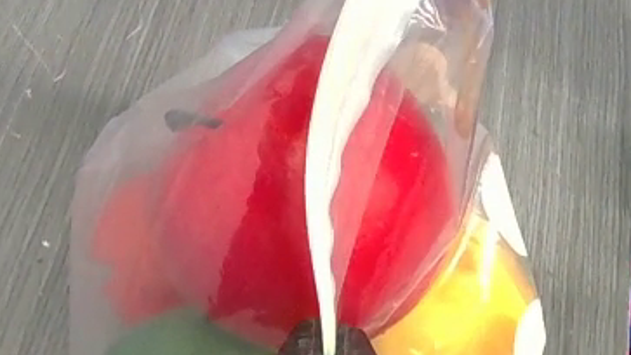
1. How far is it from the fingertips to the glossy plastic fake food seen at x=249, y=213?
3.5 centimetres
